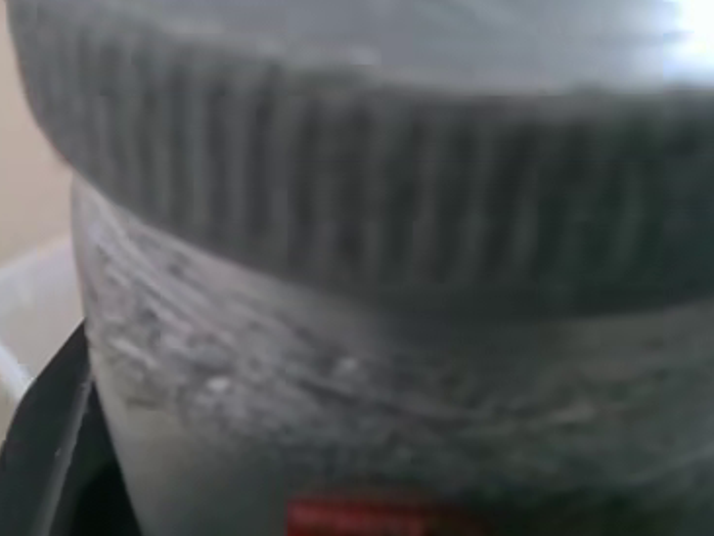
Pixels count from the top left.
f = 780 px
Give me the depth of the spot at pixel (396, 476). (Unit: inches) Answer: 2.3
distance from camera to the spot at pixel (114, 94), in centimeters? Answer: 4.7
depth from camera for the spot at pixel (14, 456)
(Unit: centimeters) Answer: 6.5
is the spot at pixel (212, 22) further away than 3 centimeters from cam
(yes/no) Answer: yes
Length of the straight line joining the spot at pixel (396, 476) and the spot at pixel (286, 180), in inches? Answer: 0.9
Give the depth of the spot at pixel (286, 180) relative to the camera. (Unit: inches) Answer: 1.8
